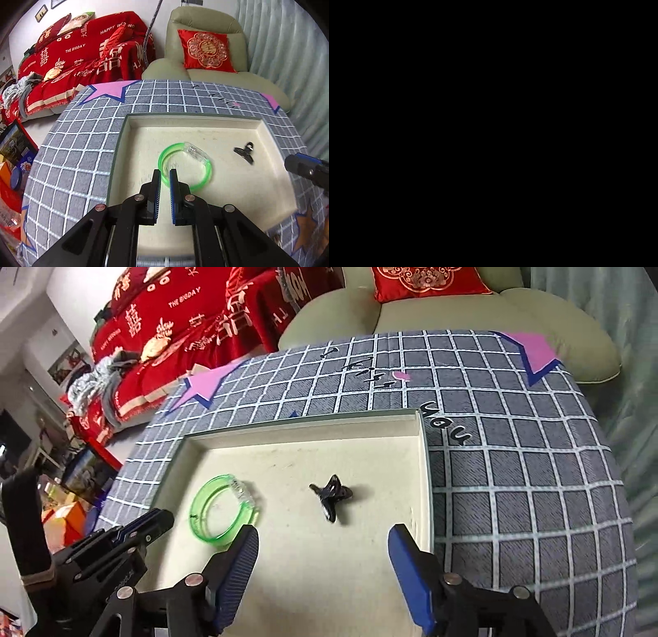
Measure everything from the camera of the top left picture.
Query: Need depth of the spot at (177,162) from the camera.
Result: 0.190 m
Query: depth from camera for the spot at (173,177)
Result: 0.105 m
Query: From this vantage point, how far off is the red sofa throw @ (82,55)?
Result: 0.928 m
